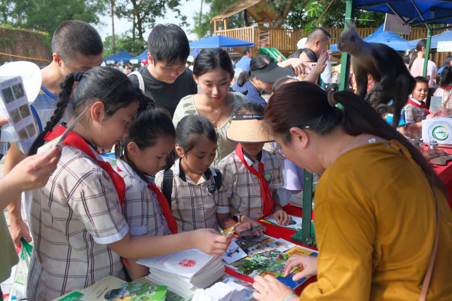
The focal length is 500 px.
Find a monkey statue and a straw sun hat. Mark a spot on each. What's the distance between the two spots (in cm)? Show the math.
Monkey statue: at (379, 70), depth ≈ 233.9 cm
Straw sun hat: at (248, 129), depth ≈ 262.0 cm
Difference in the image plane ≈ 65.0 cm
Depth difference = 262.0 − 233.9 = 28.1 cm
Straight-line distance = √(difference in the image plane² + depth difference²) = √(65.0² + 28.1²) = 70.8 cm
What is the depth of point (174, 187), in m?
2.441
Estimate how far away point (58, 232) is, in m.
1.886
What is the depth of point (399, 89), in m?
2.404
